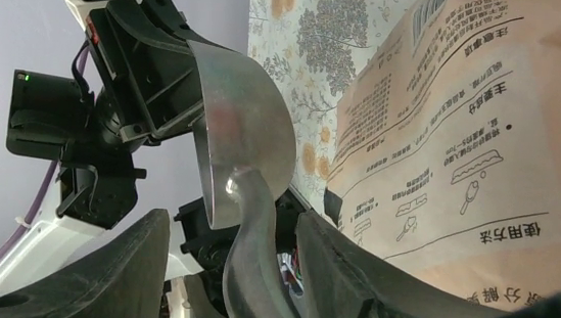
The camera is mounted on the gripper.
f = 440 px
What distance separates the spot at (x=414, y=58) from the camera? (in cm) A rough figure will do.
24
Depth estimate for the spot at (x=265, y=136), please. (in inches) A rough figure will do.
8
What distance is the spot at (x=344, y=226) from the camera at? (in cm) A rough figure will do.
27
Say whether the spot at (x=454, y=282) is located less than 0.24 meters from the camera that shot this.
yes
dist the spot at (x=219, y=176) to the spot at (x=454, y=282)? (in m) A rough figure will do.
0.09
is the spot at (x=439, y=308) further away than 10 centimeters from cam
no
